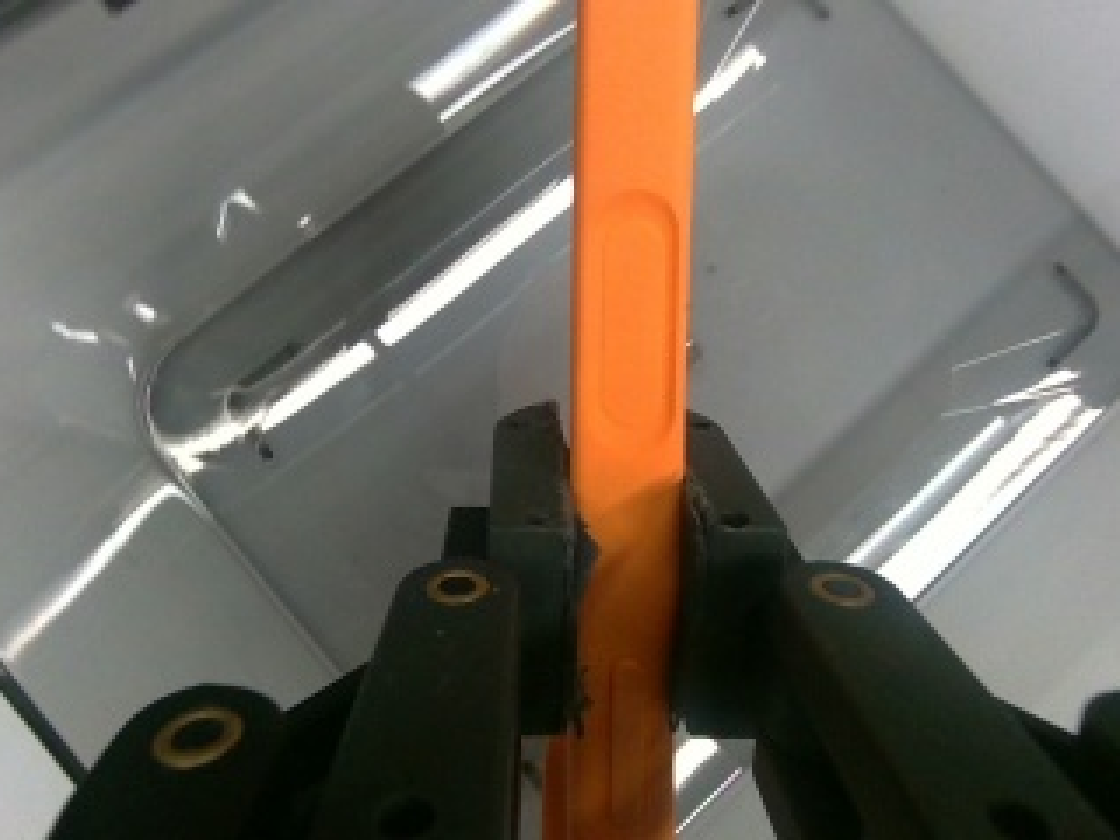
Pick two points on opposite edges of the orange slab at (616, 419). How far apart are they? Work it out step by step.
Physical span ≈ 1.3 cm
Endpoints: (571, 418), (683, 422)
Span in the image = √((683 − 571)² + (422 − 418)²) = 112 px
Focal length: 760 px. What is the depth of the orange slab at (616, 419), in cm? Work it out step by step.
Depth = focal length × physical span ÷ span in the image = 760 × 1.3 ÷ 112 = 8.8 cm
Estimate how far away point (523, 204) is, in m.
0.193
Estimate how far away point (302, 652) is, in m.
0.175
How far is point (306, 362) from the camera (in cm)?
18.3
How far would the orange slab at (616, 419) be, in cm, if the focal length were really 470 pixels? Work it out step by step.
Depth = focal length × physical span ÷ span in the image = 470 × 1.3 ÷ 112 = 5.5 cm
